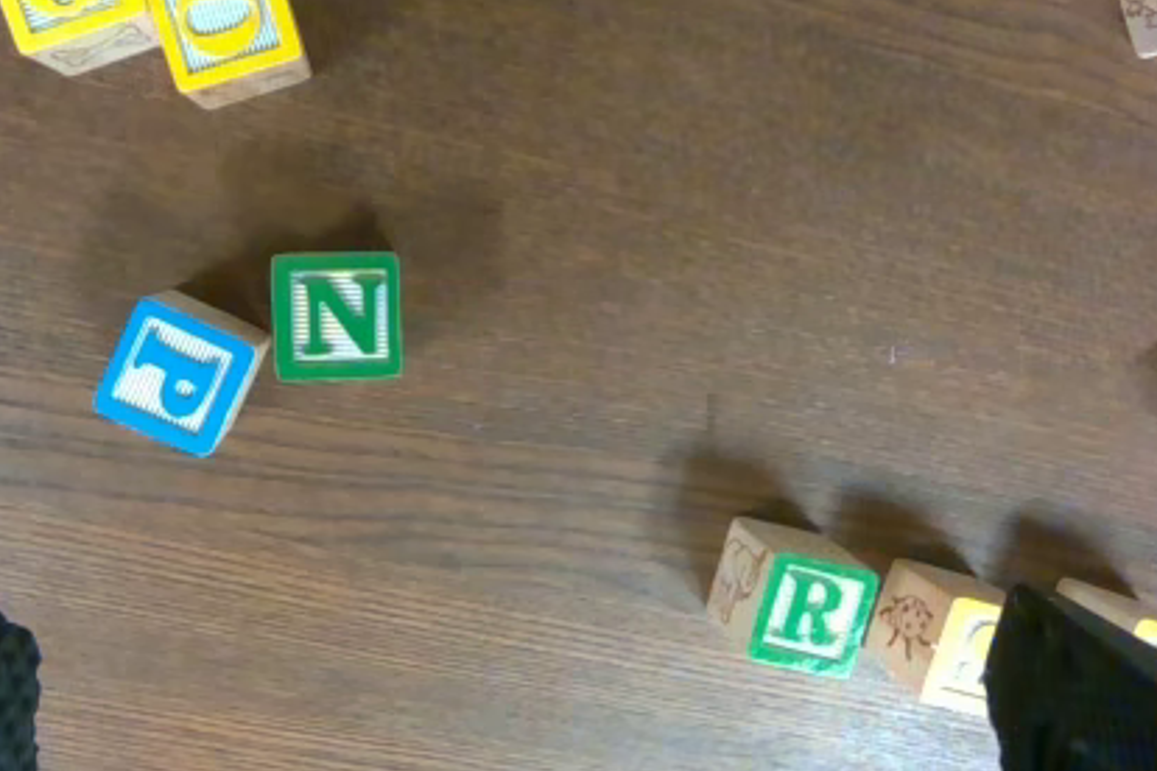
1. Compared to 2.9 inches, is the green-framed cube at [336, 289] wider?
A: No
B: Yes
A
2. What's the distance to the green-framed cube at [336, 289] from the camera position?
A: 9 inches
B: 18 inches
A
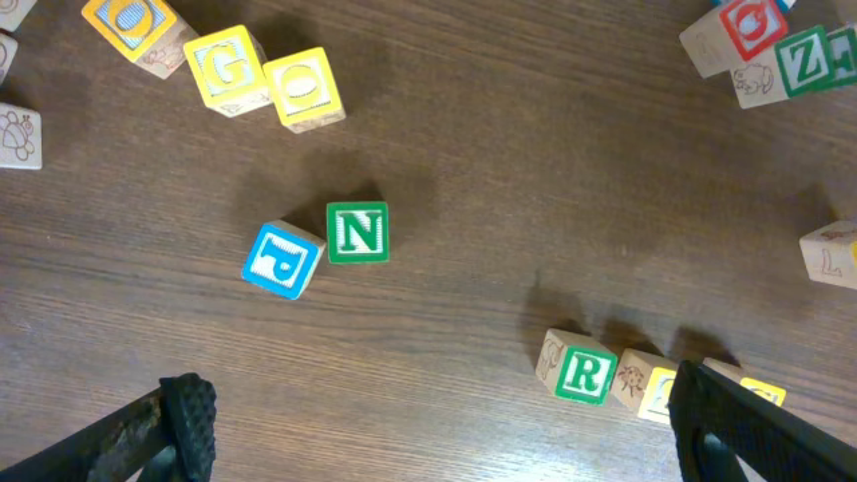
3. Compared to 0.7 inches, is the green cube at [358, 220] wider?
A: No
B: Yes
B
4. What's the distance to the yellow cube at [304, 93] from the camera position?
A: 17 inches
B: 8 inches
B
